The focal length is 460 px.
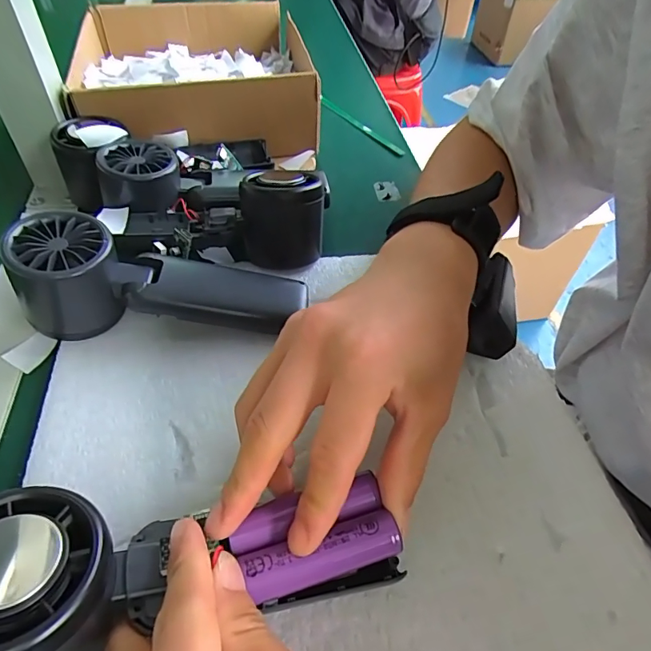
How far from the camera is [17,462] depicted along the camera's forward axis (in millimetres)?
236

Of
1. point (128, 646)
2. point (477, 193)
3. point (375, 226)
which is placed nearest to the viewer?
point (128, 646)

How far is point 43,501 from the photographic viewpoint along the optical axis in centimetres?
16.0

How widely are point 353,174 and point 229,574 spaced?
1.152 ft

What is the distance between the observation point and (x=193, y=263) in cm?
27.6

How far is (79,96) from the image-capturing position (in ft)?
1.132

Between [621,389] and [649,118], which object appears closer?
[649,118]

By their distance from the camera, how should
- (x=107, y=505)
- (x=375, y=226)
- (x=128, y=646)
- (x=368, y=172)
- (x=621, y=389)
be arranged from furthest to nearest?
(x=368, y=172)
(x=375, y=226)
(x=621, y=389)
(x=107, y=505)
(x=128, y=646)

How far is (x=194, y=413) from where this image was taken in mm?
245

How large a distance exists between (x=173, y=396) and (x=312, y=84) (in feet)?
0.938

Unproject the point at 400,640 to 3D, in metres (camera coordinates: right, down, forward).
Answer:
(0.030, 0.127, 0.184)

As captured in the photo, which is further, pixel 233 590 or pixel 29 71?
pixel 29 71

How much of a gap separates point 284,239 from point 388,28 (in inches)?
46.28

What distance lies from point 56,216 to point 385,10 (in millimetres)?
1254

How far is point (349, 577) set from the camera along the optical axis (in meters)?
0.180

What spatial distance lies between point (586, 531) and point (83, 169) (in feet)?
1.276

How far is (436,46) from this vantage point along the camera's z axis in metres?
1.365

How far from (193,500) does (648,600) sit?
20.4cm

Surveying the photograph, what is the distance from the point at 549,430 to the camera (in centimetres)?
24.8

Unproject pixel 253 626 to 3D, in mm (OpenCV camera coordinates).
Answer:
(-22, 94, 142)

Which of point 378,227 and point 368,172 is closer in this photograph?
point 378,227

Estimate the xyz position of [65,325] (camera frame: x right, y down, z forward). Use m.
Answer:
(-0.144, 0.000, 0.252)

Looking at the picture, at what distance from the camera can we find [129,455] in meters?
0.227
